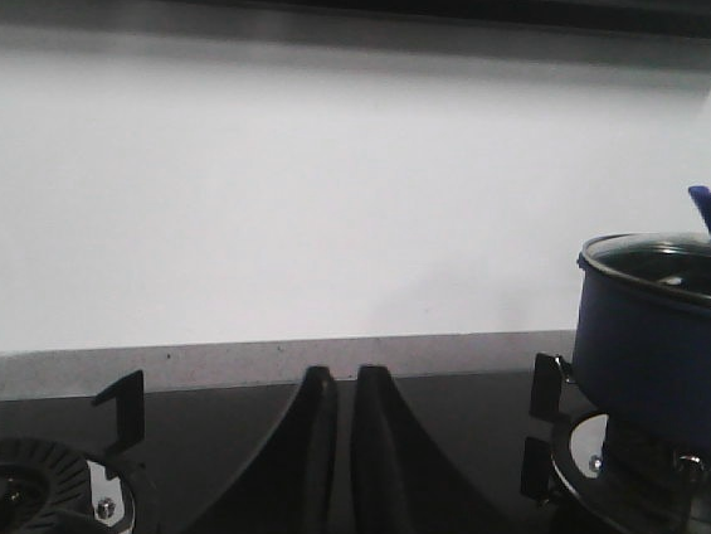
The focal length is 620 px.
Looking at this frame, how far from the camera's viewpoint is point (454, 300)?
2.117 ft

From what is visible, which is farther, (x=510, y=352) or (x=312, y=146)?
(x=510, y=352)

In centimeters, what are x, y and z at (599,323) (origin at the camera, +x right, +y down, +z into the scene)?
(14.4, 3.3, 37.1)

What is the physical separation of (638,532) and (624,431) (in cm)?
6.0

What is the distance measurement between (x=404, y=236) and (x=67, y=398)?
0.33 meters

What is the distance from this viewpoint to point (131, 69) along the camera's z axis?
50.3 cm

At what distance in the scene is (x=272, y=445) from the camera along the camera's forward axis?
3.30 inches

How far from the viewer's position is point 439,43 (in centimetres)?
56.3

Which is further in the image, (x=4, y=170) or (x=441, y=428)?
(x=4, y=170)

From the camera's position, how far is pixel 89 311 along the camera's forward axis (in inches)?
21.92

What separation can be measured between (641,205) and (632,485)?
0.36 metres

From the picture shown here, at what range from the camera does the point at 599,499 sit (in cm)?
37.8

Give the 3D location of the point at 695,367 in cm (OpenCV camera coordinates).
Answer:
(17.3, 5.0, 32.4)

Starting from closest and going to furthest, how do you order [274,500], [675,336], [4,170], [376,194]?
1. [274,500]
2. [675,336]
3. [4,170]
4. [376,194]

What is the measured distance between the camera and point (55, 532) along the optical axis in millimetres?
297

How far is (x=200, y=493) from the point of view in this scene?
15.12 inches

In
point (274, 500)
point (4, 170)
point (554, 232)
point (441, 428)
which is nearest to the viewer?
point (274, 500)

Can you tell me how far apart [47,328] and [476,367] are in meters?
0.39

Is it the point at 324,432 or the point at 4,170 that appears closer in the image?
the point at 324,432

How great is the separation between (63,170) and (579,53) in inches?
19.07

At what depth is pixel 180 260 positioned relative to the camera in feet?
1.85

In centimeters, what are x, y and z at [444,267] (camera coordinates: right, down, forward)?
(9.1, 0.0, 63.2)

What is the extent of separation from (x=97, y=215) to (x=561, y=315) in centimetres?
47.8
